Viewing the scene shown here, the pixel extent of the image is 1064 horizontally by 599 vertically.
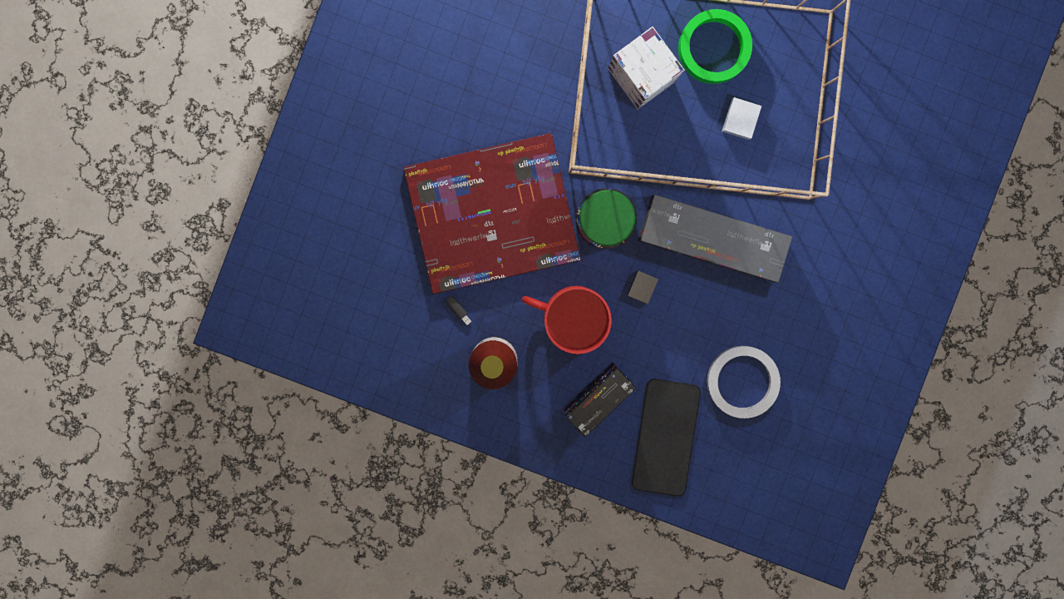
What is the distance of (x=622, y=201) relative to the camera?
283.0cm

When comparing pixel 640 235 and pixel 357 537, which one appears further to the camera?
pixel 357 537

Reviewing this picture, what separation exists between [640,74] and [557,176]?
0.802 ft

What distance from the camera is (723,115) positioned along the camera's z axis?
9.659 ft

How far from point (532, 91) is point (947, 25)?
59.8 centimetres

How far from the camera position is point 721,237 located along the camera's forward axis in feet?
9.41

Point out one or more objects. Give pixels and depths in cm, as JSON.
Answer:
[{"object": "jar", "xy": [606, 218], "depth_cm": 283.1}]

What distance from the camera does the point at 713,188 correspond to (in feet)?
9.65

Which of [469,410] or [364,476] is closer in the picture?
[469,410]

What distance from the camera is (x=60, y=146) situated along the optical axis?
11.643ft

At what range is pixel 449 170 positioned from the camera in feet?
9.59

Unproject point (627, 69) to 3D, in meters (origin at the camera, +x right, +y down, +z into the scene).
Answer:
(0.126, -0.305, 2.744)

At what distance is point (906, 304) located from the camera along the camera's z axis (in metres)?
2.95

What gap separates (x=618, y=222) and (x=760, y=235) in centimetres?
20.2

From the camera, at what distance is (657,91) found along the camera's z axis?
111.21 inches

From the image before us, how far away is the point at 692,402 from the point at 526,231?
339mm

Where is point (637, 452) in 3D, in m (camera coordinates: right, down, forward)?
(0.151, 0.219, 2.946)
